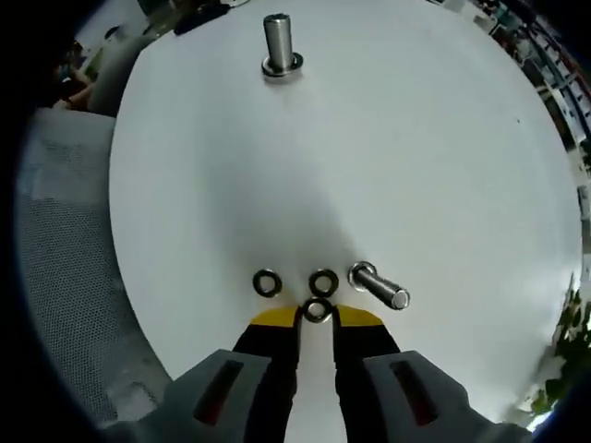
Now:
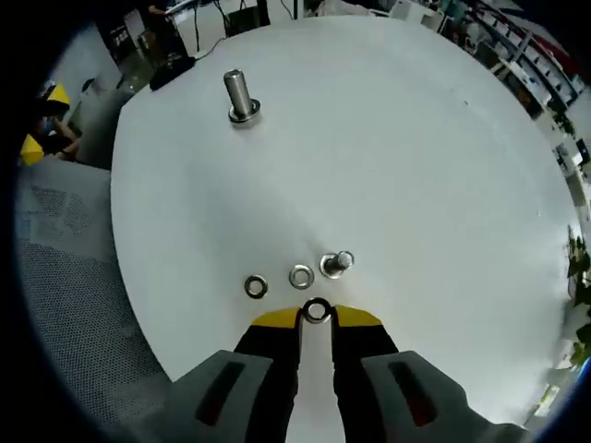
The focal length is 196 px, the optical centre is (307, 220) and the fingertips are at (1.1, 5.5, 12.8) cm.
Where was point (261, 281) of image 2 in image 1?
[274, 277]
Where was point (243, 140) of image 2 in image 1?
[277, 100]
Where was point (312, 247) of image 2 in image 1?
[342, 252]
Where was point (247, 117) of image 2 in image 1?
[284, 72]
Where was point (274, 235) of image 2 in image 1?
[299, 227]
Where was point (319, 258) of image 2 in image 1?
[348, 266]
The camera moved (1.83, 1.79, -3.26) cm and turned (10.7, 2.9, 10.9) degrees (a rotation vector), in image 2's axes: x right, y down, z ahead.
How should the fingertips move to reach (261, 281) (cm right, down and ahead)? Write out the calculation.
Match in image 1: (274, 277)
Lens distortion: small
Corrected for the turn = (274, 277) rotated by (-10.7, -2.9, -10.9) degrees = (277, 327)
Disparity in y = 327 - 281 = 46 px
Pixels from centre = 327 - 220 = 107 px
Depth = (focal length * move down - pixels from centre * move ahead) / disparity = (196 * 1.79 - 107 * (-3.26)) / 46 = (350.84 - (-348.82)) / 46 = 699.66 / 46 = 15.2 cm
Right of the camera ~ -3.8 cm
Down from the camera ~ 4.9 cm
From the fingertips = (right, down, depth) - fingertips = (-3.8, 4.9, 15.2) - (1.1, 5.5, 12.8) = (-4.9, -0.6, 2.4) cm
Between the fingers? no
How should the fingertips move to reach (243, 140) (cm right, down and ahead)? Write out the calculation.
Match in image 1: (277, 100)
Lens distortion: too large to triangulate
Depth ~ 18.7 cm
Right of the camera ~ -6.8 cm
Down from the camera ~ -8.5 cm
From the fingertips = (right, down, depth) - fingertips = (-6.8, -8.5, 18.7) - (1.1, 5.5, 12.8) = (-7.9, -14.0, 5.9) cm
Between the fingers? no
